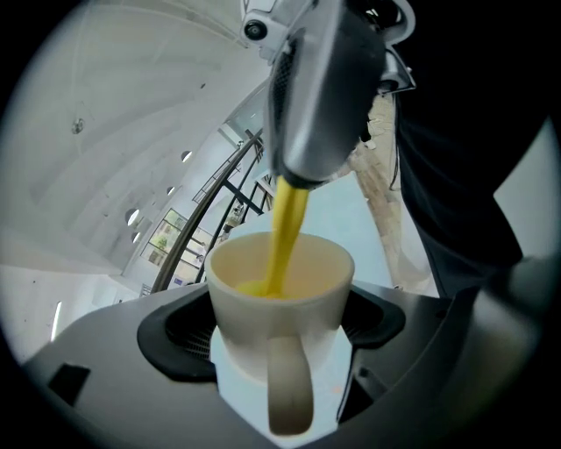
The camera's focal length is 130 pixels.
Query: Need depth of the cup at x=280, y=324 from the camera.
Result: 6.5 cm.
Query: Need to know the nearer one: point x=216, y=188 or point x=209, y=218.
Result: Point x=216, y=188.
Query: How far is point x=188, y=304 from the cup at x=280, y=324?
Result: 7.0 cm.
Query: Quick check: how far is point x=366, y=230 from point x=216, y=188?
Result: 112.8 cm.
Query: Relative to point x=188, y=304, how far back does point x=366, y=230 sit?
Result: 23.8 cm.
Query: I'm trying to figure out how much farther back point x=380, y=123 is than point x=188, y=232. Any idea?
Result: 99.4 cm.
